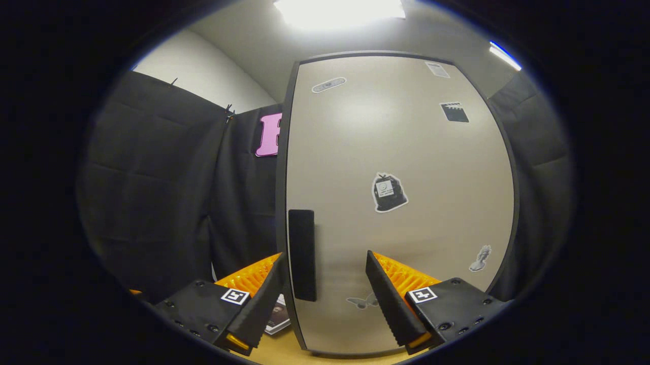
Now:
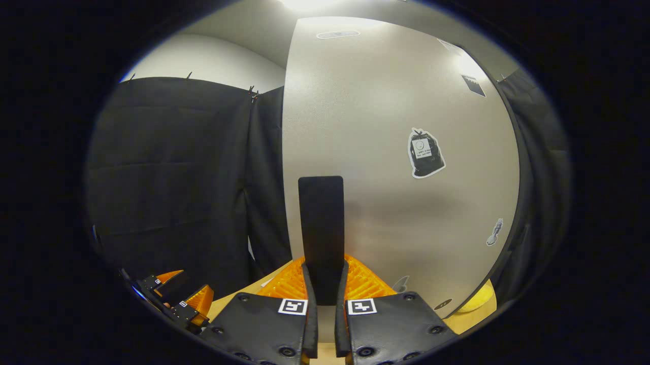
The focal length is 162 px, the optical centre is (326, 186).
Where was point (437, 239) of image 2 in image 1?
hidden
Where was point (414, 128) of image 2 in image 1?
[379, 172]
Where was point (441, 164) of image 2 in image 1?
[403, 200]
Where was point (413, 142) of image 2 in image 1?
[377, 184]
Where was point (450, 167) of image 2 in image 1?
[410, 205]
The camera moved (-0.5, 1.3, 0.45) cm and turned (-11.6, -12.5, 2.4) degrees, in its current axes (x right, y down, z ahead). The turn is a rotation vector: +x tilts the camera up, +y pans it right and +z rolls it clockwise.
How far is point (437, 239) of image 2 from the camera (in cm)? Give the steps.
Match in image 1: hidden, so can't triangulate
Estimated depth: about 14.5 cm
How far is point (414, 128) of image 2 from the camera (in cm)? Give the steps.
Match in image 1: (379, 172)
Lens distortion: too large to triangulate
Estimated depth: about 14.7 cm
